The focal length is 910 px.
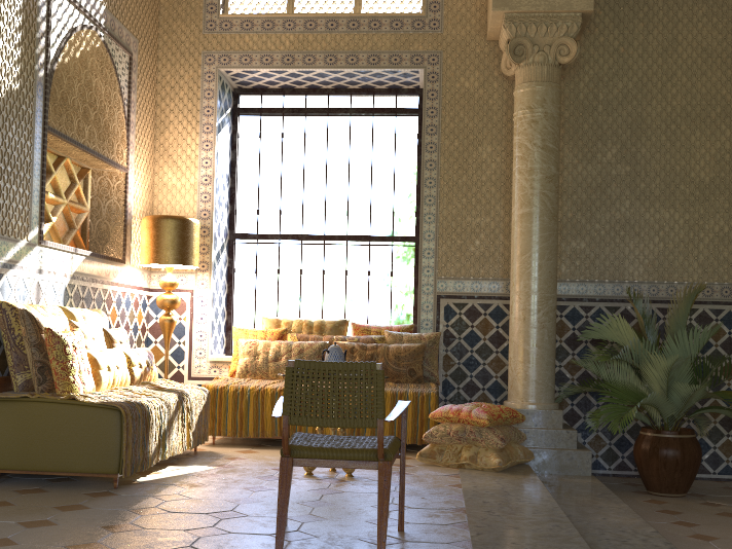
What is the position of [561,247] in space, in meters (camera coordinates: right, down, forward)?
(2.57, -0.35, 12.03)

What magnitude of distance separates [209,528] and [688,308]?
261 inches

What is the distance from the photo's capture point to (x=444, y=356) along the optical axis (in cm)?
1205

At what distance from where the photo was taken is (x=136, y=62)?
1174cm

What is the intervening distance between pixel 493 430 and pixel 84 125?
5541 mm

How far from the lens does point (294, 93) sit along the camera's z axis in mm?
13428

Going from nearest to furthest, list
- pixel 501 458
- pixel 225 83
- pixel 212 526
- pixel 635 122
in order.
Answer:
pixel 212 526
pixel 501 458
pixel 635 122
pixel 225 83

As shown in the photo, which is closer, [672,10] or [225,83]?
[672,10]

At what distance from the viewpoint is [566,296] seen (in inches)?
471

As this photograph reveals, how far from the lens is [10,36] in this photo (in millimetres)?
8332

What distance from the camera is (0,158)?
8.14m

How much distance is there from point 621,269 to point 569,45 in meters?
2.95

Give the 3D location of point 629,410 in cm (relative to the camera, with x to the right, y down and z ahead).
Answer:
(279, 144, 963)

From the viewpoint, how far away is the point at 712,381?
38.6 ft

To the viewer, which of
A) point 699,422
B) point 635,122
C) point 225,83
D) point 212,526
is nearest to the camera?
point 212,526

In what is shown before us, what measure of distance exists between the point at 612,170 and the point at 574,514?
17.9 feet

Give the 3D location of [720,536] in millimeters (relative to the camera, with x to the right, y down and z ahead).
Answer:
(3236, 2392, 8277)

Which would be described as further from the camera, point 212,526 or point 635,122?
point 635,122

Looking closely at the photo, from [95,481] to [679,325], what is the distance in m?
6.67

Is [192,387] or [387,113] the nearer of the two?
[192,387]

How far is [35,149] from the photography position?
8.84m

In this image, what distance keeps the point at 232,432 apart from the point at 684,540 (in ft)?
17.3

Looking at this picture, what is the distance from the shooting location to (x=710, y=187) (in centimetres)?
1194
